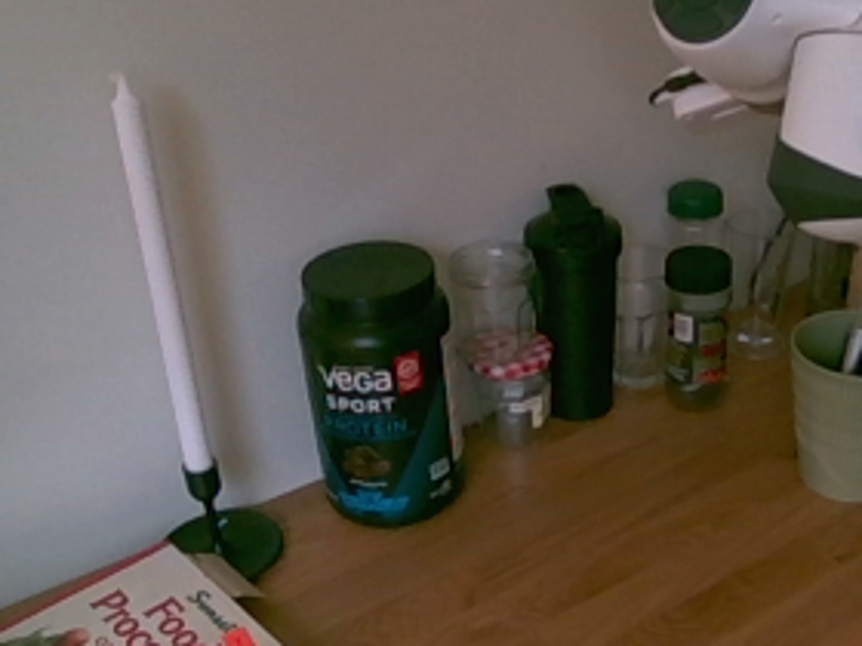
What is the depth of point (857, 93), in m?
0.694
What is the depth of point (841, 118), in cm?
69.8
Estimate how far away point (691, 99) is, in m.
0.890
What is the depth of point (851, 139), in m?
0.694
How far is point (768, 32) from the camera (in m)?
0.701
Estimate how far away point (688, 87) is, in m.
0.887
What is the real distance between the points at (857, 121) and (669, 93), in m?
0.227
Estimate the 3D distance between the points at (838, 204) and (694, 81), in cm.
21.8
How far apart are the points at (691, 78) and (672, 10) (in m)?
0.163
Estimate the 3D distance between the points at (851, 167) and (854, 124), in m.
0.025
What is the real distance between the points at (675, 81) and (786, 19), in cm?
18.9
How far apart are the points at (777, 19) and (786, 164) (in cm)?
8.3
